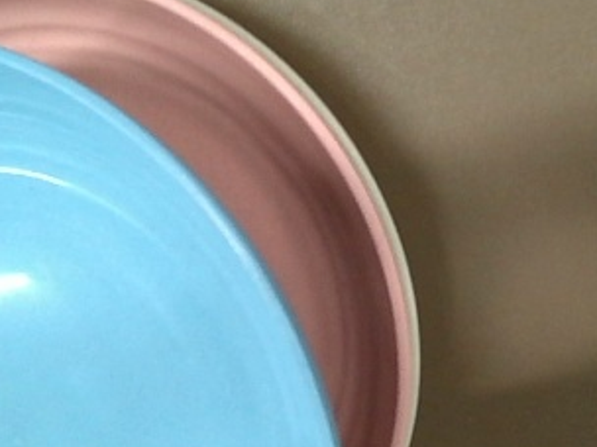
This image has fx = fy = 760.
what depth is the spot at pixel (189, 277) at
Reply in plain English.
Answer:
The picture puts the spot at pixel (189, 277) at a depth of 16 centimetres.
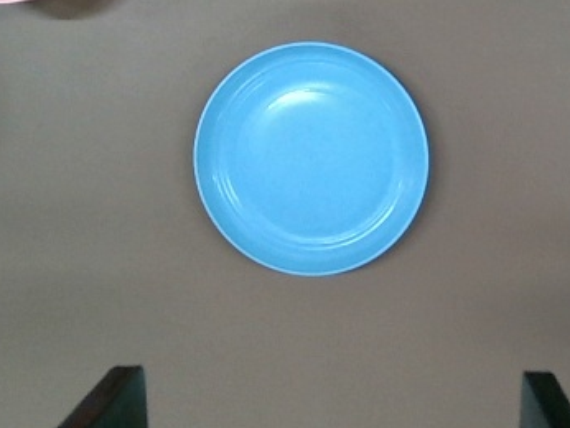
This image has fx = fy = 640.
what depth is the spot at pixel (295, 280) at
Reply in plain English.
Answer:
The picture puts the spot at pixel (295, 280) at a depth of 59 centimetres.
